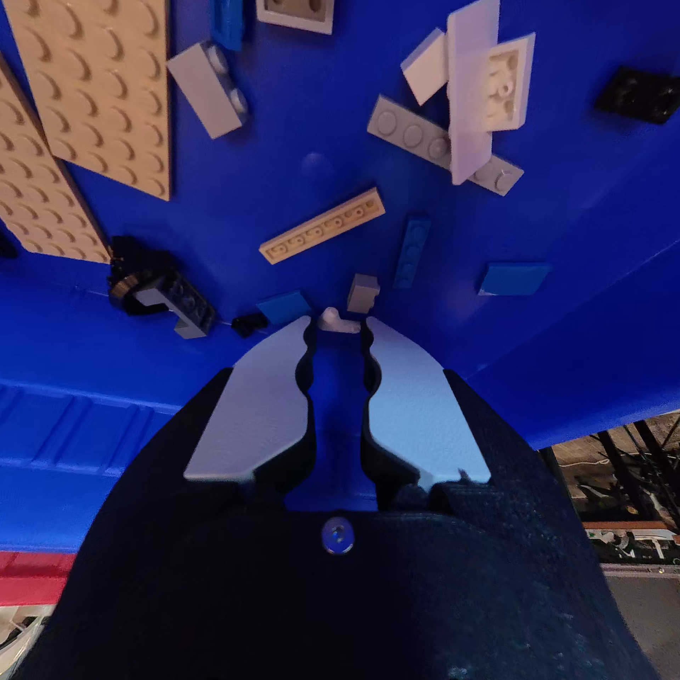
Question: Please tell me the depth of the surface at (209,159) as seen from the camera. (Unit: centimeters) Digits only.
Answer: 8.9

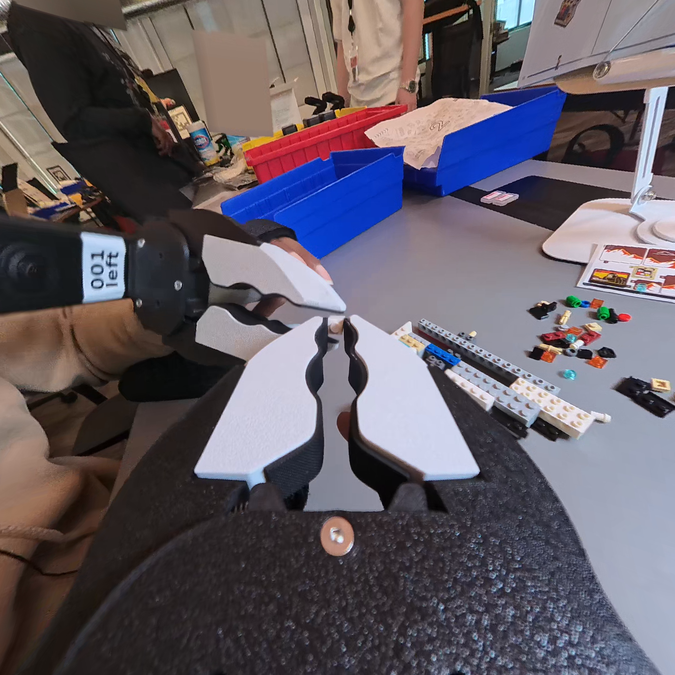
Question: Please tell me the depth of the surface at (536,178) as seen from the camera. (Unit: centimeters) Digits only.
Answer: 49.7

